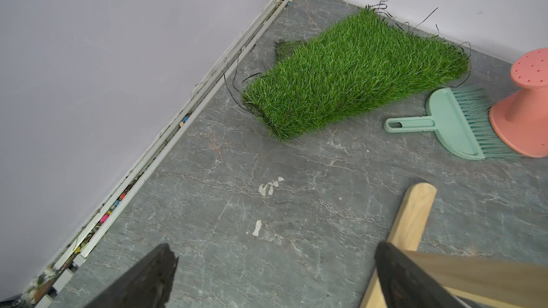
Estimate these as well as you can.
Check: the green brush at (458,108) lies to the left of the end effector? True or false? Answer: false
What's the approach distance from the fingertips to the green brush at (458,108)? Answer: 260 mm
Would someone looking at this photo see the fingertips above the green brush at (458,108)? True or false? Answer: false
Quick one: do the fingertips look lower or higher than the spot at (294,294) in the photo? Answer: higher
